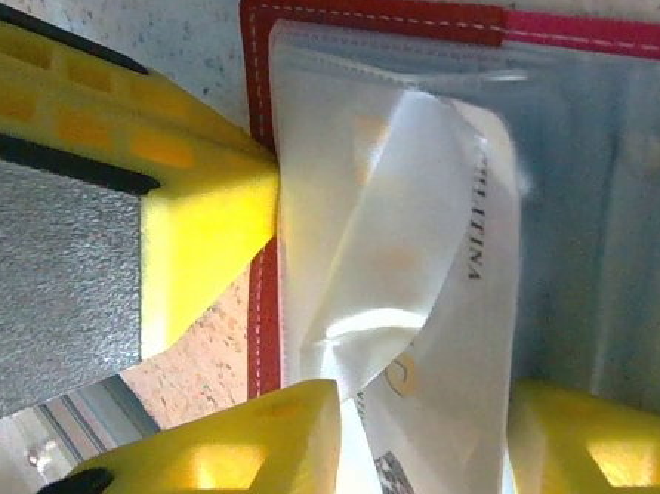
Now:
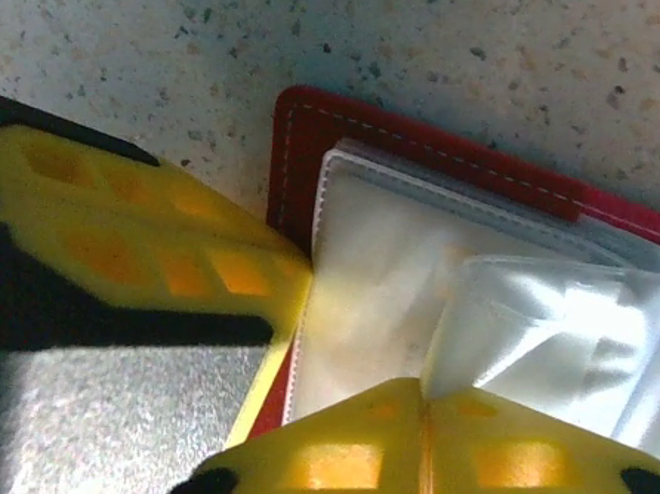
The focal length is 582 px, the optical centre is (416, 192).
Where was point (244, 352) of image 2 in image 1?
[113, 195]
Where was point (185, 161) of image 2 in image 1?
[206, 89]
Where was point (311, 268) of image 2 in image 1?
[276, 168]
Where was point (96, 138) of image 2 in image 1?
[89, 46]
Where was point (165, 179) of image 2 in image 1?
[147, 84]
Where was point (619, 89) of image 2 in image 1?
out of view
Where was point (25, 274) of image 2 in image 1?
out of view
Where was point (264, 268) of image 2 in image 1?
[203, 156]
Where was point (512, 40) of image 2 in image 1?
out of view
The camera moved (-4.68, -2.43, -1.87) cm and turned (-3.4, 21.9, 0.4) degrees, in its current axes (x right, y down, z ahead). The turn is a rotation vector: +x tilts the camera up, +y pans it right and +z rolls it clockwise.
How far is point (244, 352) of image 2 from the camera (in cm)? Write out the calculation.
In image 1: (113, 195)
Lens distortion: small
With the camera's turn undone = (113, 195) rotated by (3.4, -21.9, -0.4) degrees = (-264, 159)
Parallax in x = -264 - 244 = -508 px
Pixels from centre = -264 - 416 = -680 px
Depth = (focal length * move right - pixels from centre * move ahead) / parallax = (582 * (-4.68) - (-680) * (-1.87)) / (-508) = (-2723.76 - 1271.6) / (-508) = -3995.36 / (-508) = 7.9 cm
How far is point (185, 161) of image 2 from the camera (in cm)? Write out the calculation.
In image 1: (206, 89)
Lens distortion: small
With the camera's turn undone = (206, 89) rotated by (3.4, -21.9, -0.4) degrees = (-111, 23)
Parallax in x = -111 - 185 = -296 px
Pixels from centre = -111 - 416 = -527 px
Depth = (focal length * move right - pixels from centre * move ahead) / parallax = (582 * (-4.68) - (-527) * (-1.87)) / (-296) = (-2723.76 - 985.49) / (-296) = -3709.25 / (-296) = 12.5 cm
